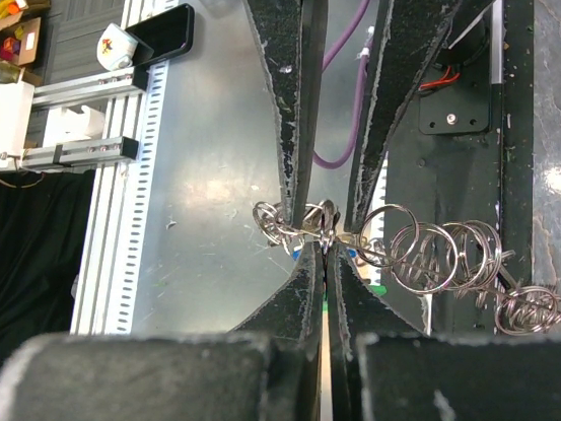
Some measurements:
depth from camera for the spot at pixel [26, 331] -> 86.4 cm.
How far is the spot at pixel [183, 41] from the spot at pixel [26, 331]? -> 60.8 cm.
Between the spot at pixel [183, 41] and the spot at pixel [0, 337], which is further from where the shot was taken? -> The spot at pixel [0, 337].
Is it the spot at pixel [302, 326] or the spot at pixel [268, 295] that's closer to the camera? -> The spot at pixel [302, 326].
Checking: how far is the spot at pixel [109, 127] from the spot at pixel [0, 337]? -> 45.8 cm.
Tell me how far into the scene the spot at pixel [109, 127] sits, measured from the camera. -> 71.9 cm.
